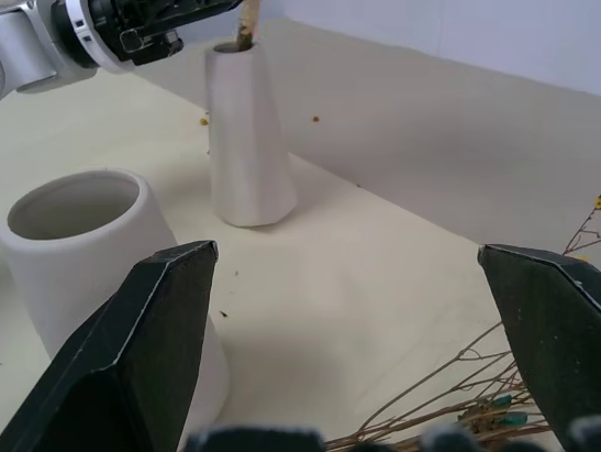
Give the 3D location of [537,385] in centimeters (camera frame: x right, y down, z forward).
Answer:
(4.5, 3.0, 8.0)

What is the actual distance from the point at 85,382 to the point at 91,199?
6.20 inches

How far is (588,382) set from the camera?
6.7cm

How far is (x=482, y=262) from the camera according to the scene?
0.104m

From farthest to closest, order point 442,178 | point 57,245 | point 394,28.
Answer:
1. point 394,28
2. point 442,178
3. point 57,245

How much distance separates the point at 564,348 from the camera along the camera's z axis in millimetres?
72

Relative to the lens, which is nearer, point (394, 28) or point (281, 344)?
point (281, 344)

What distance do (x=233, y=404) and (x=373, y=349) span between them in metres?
0.092

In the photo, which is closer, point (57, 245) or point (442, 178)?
point (57, 245)

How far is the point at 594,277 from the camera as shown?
0.229 feet

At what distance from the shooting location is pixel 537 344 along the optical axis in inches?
3.15

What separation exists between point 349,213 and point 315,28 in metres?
0.621

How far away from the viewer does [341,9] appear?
0.799 m

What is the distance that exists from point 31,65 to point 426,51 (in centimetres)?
60.5

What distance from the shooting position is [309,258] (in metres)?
0.353

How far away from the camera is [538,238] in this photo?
13.90 inches

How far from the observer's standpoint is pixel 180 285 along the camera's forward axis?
80 mm

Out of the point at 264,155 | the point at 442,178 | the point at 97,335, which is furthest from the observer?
the point at 442,178

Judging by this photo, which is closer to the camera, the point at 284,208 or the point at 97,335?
the point at 97,335

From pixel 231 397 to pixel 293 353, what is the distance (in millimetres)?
47

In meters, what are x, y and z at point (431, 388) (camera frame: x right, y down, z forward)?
(0.077, 0.096, 0.254)

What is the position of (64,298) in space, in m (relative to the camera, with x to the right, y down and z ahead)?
(-0.088, 0.027, 0.164)

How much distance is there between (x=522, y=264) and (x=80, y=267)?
14.5cm
